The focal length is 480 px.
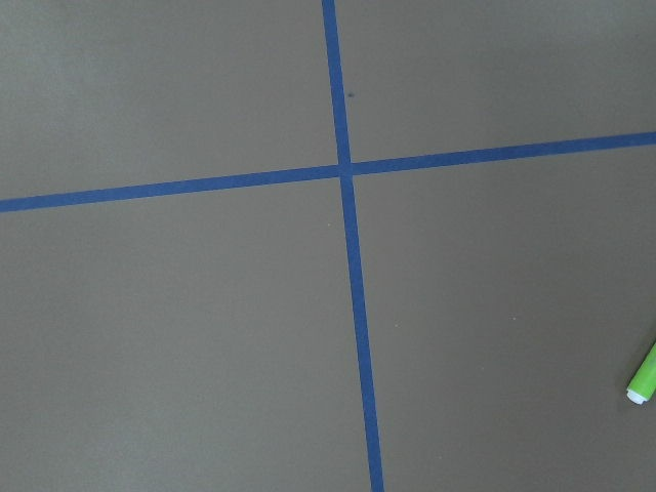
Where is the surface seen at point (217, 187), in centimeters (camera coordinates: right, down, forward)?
(-8.9, -4.9, 38.3)

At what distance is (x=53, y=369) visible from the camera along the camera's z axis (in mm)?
389

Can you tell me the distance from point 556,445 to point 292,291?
0.24 meters

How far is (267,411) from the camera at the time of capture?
15.03 inches

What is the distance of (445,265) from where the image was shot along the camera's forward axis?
37.7 centimetres

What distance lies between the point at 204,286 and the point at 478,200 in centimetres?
22.9

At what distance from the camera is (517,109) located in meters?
0.38

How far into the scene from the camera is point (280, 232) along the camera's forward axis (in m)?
0.38

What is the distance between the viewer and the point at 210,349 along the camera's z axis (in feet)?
1.26

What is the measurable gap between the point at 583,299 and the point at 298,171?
24.6 centimetres

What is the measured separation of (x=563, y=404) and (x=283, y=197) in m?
0.28

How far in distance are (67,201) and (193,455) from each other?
0.23 metres

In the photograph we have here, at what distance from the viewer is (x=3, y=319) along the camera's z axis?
0.39 metres

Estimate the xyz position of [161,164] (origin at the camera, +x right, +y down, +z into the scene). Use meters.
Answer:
(-0.135, -0.068, 0.385)

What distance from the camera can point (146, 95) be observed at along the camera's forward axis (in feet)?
1.26

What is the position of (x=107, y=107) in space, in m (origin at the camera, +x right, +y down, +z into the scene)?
(-0.180, -0.115, 0.387)

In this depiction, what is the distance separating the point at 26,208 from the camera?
38.9cm

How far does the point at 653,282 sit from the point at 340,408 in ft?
0.87
